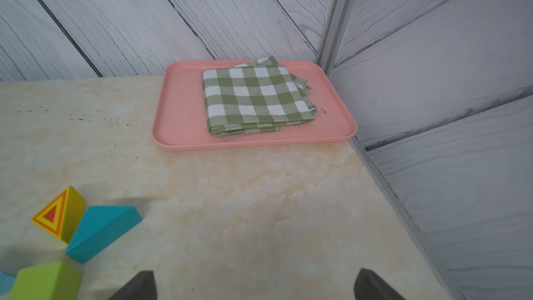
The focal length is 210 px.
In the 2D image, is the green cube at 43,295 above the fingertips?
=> no
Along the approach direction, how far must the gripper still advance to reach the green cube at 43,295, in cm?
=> 2.8
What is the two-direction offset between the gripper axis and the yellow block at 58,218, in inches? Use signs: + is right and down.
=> [-7.1, 1.7]
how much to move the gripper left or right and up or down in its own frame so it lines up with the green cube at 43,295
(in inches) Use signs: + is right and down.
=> [-6.0, 2.4]
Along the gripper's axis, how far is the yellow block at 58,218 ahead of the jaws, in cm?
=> 8.0
